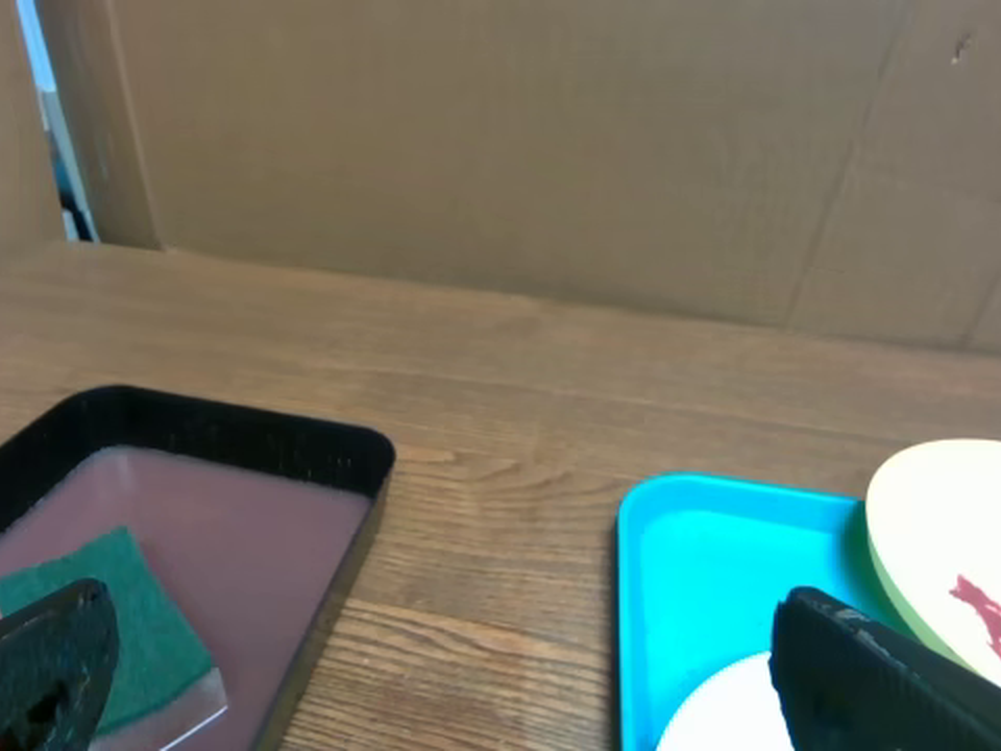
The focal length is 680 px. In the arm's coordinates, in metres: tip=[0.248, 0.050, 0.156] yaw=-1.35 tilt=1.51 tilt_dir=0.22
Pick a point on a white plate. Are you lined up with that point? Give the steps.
White plate: pixel (989, 510)
Spot straight below the gripper: below the picture
Gap right in the picture ≈ 0.295 m
Gap up in the picture ≈ 0.205 m
Picture right, in the arm's axes = (cos(yaw), sin(yaw)) = (cos(-1.35), sin(-1.35)) = (0.219, -0.976)
Picture up, in the arm's axes = (-sin(yaw), cos(yaw)) = (0.976, 0.219)
Move = gap right × picture right + gap up × picture up = 0.295 × (0.219, -0.976) + 0.205 × (0.976, 0.219) = (0.265, -0.243) m
Goal = tip + move = (0.248, 0.050) + (0.265, -0.243) = (0.513, -0.193) m
Distance to move = √(0.265² + (-0.243)²) = 0.360 m
Lined up (within 0.02 m)? 0.360 ≥ 0.02, so no
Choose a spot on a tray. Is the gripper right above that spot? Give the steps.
Tray: pixel (724, 541)
Spot straight below the gripper: below the picture
Gap right in the picture ≈ 0.155 m
Gap up in the picture ≈ 0.196 m
Picture right, in the arm's axes = (cos(yaw), sin(yaw)) = (cos(-1.35), sin(-1.35)) = (0.219, -0.976)
Picture up, in the arm's axes = (-sin(yaw), cos(yaw)) = (0.976, 0.219)
Move = gap right × picture right + gap up × picture up = 0.155 × (0.219, -0.976) + 0.196 × (0.976, 0.219) = (0.225, -0.108) m
Goal = tip + move = (0.248, 0.050) + (0.225, -0.108) = (0.473, -0.058) m
Distance to move = √(0.225² + (-0.108)²) = 0.250 m
Lined up (within 0.02 m)? 0.250 ≥ 0.02, so no
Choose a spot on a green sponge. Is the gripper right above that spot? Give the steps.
Green sponge: pixel (163, 656)
Spot straight below the gripper: below the picture
Gap right in the picture ≈ -0.093 m
Gap up in the picture ≈ 0.096 m
Picture right, in the arm's axes = (cos(yaw), sin(yaw)) = (cos(-1.35), sin(-1.35)) = (0.219, -0.976)
Picture up, in the arm's axes = (-sin(yaw), cos(yaw)) = (0.976, 0.219)
Move = gap right × picture right + gap up × picture up = -0.093 × (0.219, -0.976) + 0.096 × (0.976, 0.219) = (0.073, 0.112) m
Goal = tip + move = (0.248, 0.050) + (0.073, 0.112) = (0.321, 0.162) m
Distance to move = √(0.073² + 0.112²) = 0.134 m
Lined up (within 0.02 m)? 0.134 ≥ 0.02, so no
